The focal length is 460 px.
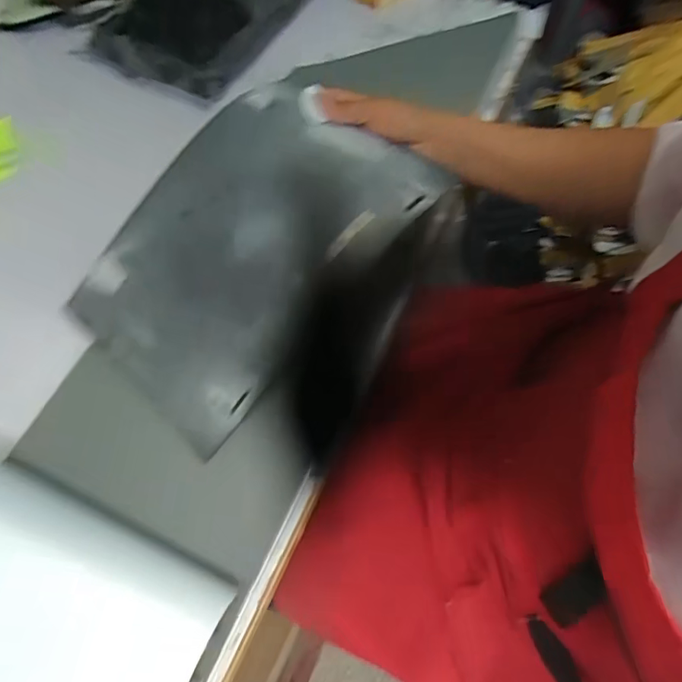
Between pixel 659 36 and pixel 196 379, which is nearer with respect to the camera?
pixel 196 379

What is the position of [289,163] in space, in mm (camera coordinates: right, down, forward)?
(-48, -164, 428)

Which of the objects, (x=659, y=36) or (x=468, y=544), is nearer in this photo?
(x=468, y=544)

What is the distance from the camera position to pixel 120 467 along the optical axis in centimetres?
42.0

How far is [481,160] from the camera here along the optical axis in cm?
43.7

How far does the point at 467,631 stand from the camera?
41.4cm

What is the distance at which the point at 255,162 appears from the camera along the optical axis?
1.408ft

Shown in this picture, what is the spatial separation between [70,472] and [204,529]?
0.426 feet

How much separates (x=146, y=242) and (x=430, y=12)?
2.175 ft

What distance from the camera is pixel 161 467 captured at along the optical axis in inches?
16.85

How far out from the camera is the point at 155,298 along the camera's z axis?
439mm

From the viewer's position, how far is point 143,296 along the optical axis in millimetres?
441

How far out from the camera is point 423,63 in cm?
64.9

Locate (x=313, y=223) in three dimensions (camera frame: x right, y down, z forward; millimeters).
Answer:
(-25, -106, 414)

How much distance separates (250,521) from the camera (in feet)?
1.453

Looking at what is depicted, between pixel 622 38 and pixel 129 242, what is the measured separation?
0.808 m

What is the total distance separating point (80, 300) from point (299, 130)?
26.8 centimetres

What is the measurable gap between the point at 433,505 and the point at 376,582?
0.088 metres

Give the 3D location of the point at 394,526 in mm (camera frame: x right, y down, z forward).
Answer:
(51, 177, 440)

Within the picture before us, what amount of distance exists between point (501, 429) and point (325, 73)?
0.533m

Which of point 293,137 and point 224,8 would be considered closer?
point 293,137
